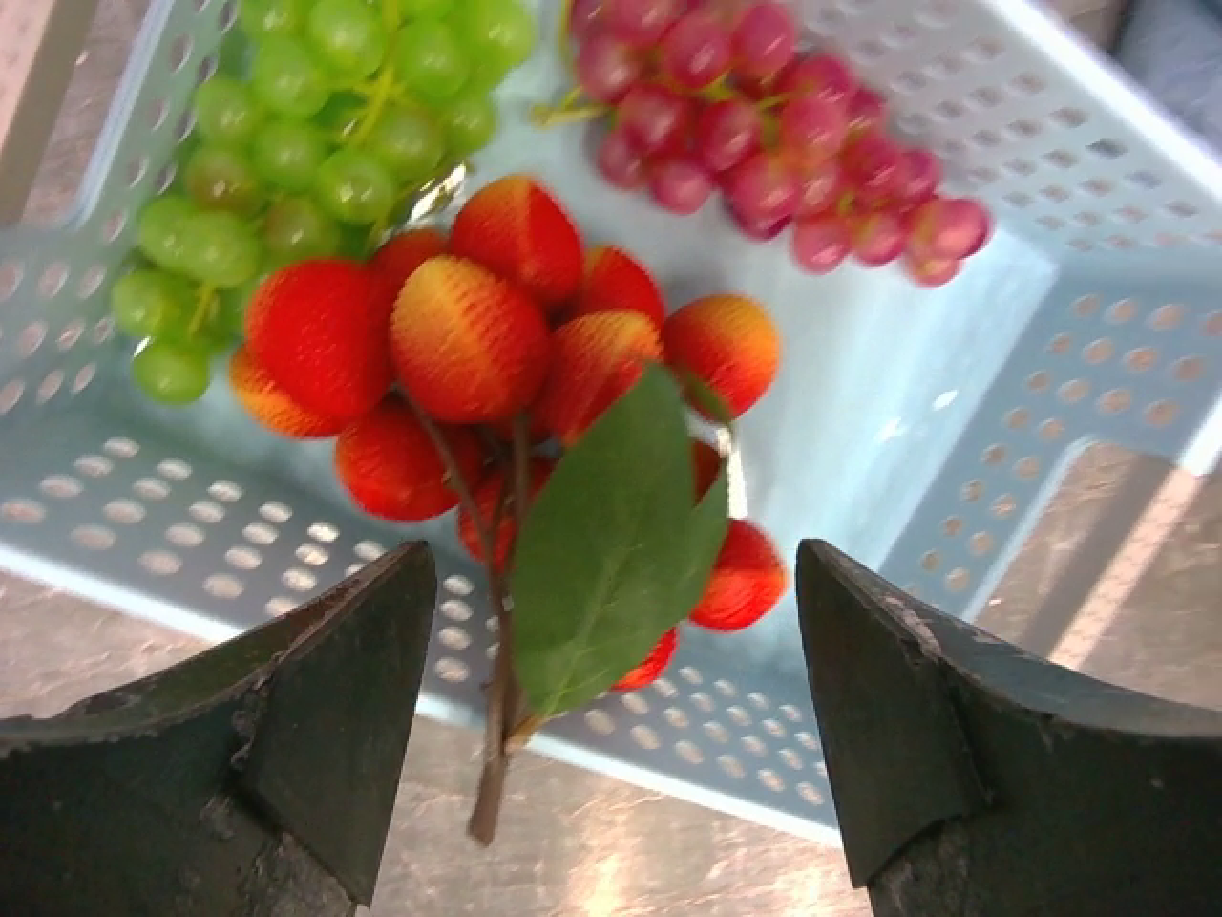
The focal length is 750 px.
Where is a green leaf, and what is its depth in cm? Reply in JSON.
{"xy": [611, 545], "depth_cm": 15.6}
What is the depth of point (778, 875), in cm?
32.7
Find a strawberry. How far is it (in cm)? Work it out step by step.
Location: (468, 337)
Edges: (394, 302), (536, 387)
Size in pixels = √((536 - 394)² + (387 - 302)²) = 165 px
Real size ≈ 3.6 cm
Depth = focal length × real size / size in pixels = 750 × 3.6 / 165 = 16.4 cm
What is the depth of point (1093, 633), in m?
0.214
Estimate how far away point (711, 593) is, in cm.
21.0
